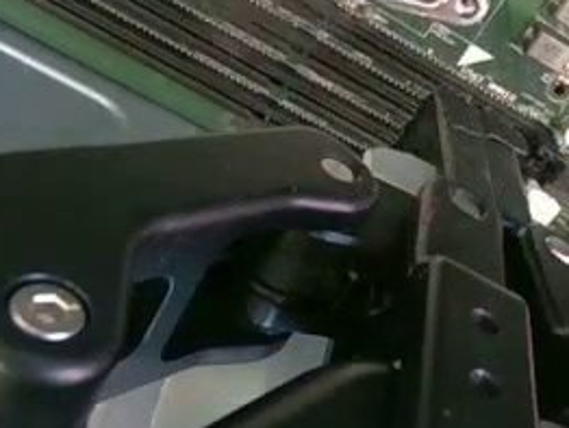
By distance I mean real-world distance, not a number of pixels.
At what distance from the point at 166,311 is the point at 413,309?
0.027 metres

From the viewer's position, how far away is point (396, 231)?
0.378 feet

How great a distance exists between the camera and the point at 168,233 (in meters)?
0.089

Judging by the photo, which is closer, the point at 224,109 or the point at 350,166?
the point at 350,166

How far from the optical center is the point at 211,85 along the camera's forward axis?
0.716ft

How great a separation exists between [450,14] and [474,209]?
0.095 meters

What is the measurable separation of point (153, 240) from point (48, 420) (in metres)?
0.022

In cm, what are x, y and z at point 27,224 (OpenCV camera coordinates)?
(-2.3, 0.1, 8.0)

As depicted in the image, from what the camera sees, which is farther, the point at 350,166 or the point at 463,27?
the point at 463,27

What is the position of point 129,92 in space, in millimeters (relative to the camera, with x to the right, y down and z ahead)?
(-38, -31, 222)

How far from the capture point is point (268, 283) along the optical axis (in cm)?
10.8

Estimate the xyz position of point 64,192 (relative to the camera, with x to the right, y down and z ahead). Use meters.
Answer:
(-0.021, -0.002, 0.086)

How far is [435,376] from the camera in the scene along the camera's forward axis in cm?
7.9

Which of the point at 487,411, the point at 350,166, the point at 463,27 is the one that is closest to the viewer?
the point at 487,411

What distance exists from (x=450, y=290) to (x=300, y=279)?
22mm

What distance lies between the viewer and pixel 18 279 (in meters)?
0.074

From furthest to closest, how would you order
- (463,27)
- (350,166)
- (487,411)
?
(463,27)
(350,166)
(487,411)

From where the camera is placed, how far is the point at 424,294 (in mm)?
93

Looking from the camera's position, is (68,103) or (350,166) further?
(68,103)

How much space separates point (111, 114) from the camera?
0.215m

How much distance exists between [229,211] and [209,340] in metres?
0.019

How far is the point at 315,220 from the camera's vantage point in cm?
10.4
